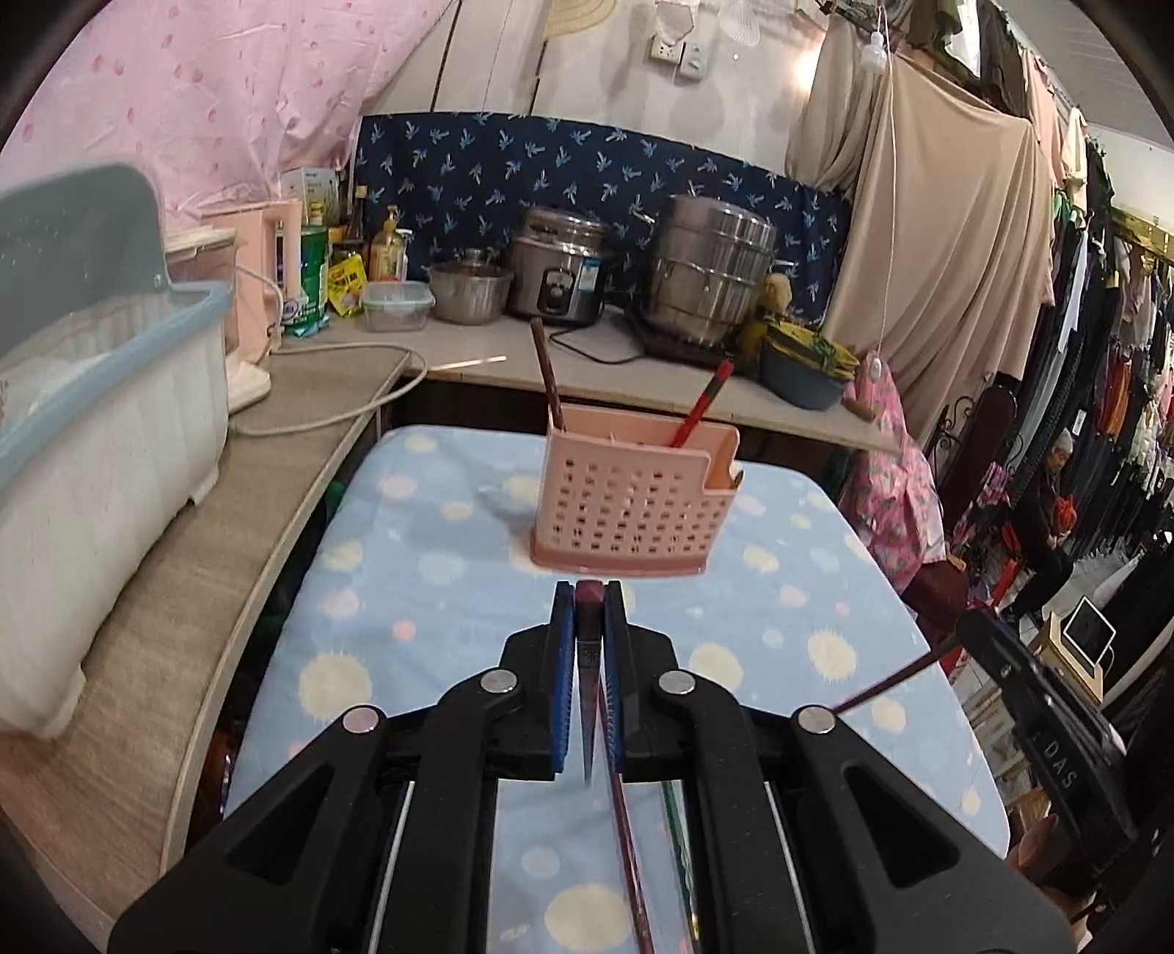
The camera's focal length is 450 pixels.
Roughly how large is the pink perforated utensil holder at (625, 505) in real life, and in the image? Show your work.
Physical size ≈ 15.9 cm
Edges: (626, 575), (646, 414)
Size in the image = √((646 − 626)² + (575 − 414)²) = 162 px
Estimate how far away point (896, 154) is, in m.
0.825
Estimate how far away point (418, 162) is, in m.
0.944
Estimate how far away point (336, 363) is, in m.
0.580
